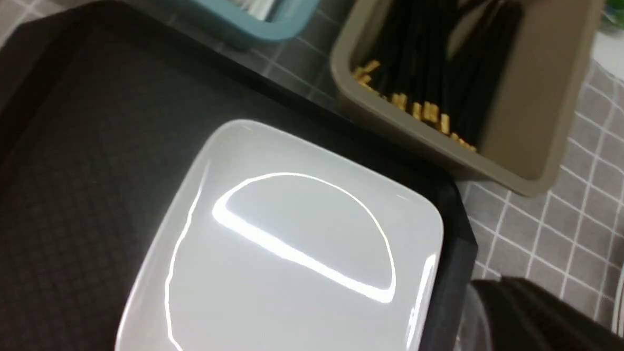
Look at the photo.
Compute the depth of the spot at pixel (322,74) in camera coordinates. 47.1 centimeters
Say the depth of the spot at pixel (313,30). 48.2 centimeters
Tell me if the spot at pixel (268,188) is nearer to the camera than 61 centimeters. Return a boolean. true
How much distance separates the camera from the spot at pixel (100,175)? 38.4 centimeters
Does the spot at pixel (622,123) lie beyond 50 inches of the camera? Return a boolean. false
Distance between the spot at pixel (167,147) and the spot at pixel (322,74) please 16.5 centimeters
